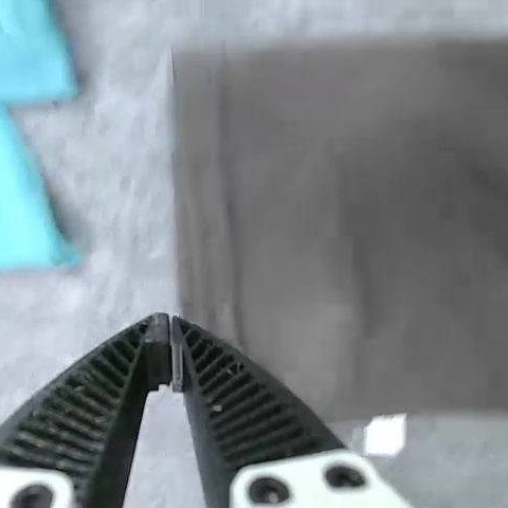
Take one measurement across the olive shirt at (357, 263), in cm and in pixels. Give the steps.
Real size ≈ 16.2 cm
Endpoints: (355, 41), (359, 420)
Size in the image = √((359 - 355)² + (420 - 41)²) = 379 px
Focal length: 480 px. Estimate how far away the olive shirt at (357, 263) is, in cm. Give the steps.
Depth = focal length × real size / size in the image = 480 × 16.2 / 379 = 20.5 cm
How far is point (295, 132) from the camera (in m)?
0.200
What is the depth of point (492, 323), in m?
0.211
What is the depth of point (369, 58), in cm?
19.5
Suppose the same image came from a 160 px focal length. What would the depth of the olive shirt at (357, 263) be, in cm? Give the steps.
Depth = focal length × real size / size in the image = 160 × 16.2 / 379 = 6.8 cm
